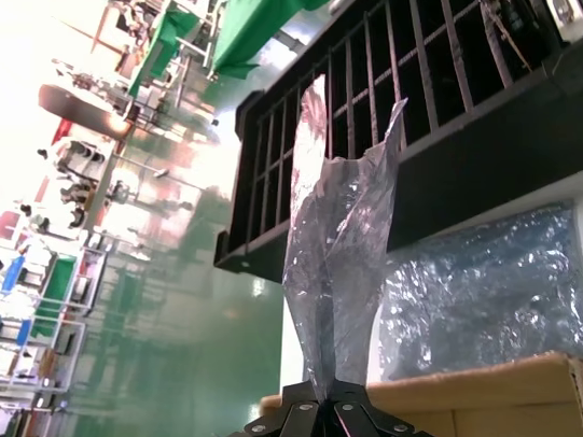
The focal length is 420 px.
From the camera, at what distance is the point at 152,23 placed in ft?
19.38

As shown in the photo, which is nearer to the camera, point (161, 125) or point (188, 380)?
point (188, 380)

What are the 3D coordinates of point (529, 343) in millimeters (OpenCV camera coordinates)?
(223, 118, 385)

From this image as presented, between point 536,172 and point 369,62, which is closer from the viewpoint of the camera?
point 536,172

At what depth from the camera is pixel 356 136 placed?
20.74 inches

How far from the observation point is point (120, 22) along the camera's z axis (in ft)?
19.71

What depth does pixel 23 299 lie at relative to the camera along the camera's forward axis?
230.77 inches

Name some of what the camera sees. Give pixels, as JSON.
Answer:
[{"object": "twisted sheet", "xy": [335, 270]}]

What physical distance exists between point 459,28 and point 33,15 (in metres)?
7.46

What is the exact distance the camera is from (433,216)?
484 mm

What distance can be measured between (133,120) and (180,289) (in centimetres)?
362.6

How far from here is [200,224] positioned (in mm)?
3972

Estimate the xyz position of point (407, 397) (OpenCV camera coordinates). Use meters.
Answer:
(0.098, 0.150, 0.347)

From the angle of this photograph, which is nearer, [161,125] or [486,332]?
[486,332]

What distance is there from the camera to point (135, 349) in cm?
439.4

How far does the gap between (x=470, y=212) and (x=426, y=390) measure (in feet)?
0.77

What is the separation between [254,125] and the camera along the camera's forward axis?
30.78 inches

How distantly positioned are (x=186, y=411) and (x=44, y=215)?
4.56 metres
